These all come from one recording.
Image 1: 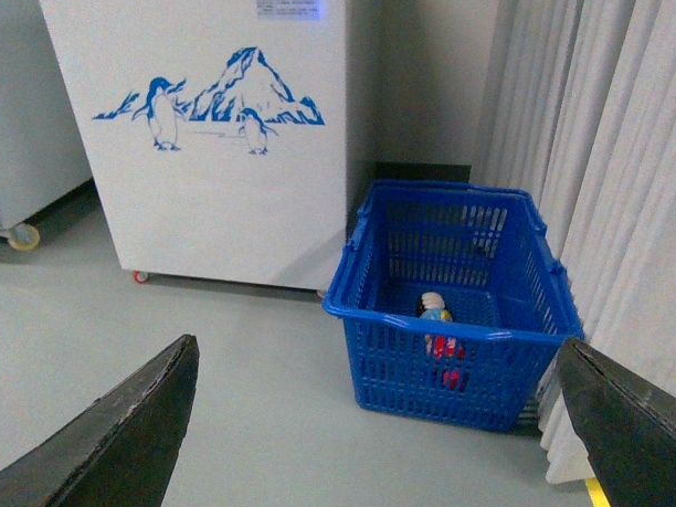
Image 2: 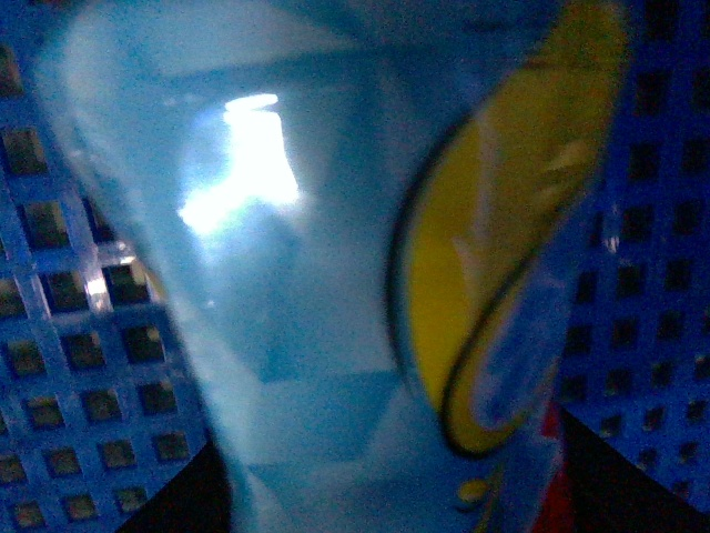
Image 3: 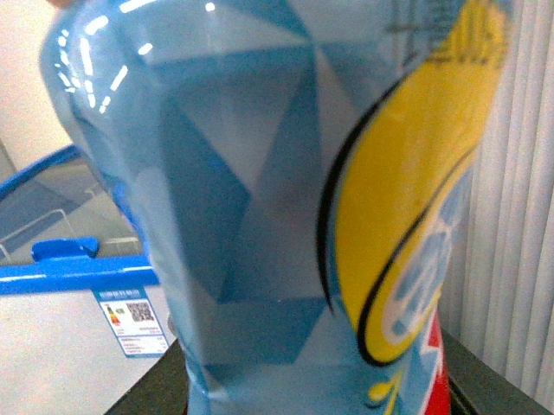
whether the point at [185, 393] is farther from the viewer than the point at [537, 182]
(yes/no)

No

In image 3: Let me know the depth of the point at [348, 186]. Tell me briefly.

Estimated at 5.1 cm.

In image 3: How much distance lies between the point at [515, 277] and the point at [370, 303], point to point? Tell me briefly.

56.5 cm

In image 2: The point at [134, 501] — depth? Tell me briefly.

11.2 cm from the camera.

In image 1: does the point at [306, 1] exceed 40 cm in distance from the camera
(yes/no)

Yes

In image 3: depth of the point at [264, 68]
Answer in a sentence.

That's 4.6 cm.

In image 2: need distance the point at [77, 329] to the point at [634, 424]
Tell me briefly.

Around 14.4 cm.

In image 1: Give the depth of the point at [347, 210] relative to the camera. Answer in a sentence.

The point at [347, 210] sits about 82.3 cm away.

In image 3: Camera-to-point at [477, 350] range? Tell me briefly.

About 65.2 cm from the camera.

